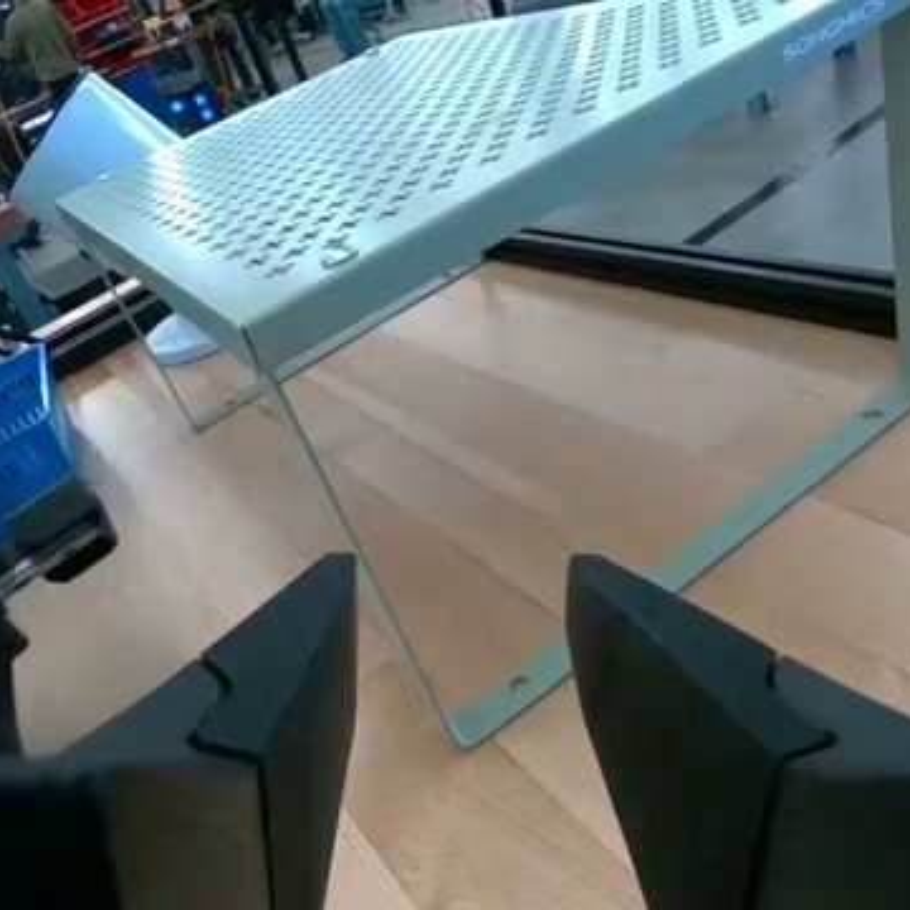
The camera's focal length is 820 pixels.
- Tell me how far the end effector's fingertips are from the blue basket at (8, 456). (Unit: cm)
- About 41.5 cm
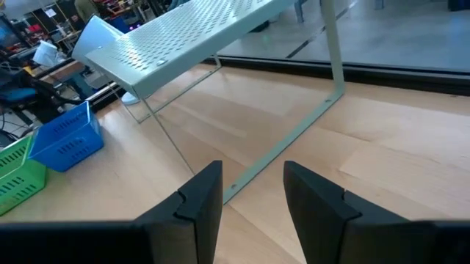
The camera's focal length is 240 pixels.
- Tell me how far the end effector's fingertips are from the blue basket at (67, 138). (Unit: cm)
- About 43.2 cm
